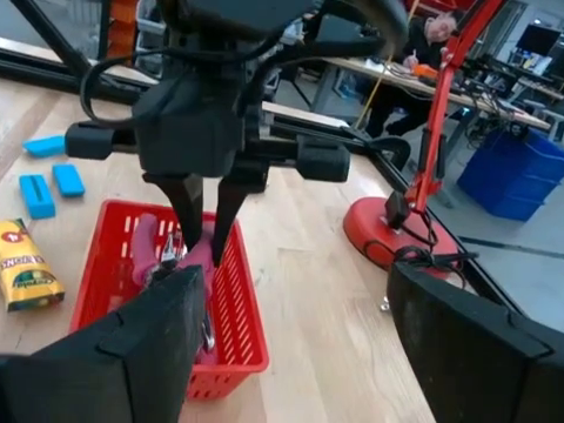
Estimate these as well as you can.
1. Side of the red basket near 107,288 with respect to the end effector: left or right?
left
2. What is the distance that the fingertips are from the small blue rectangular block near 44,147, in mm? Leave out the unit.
410
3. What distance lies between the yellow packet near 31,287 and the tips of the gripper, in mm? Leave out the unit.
231
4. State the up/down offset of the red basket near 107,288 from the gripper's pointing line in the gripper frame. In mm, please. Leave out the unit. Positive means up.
-103
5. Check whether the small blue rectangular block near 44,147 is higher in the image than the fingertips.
yes
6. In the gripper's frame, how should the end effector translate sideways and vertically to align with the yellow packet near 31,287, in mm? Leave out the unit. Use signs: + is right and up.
(-169, -85)
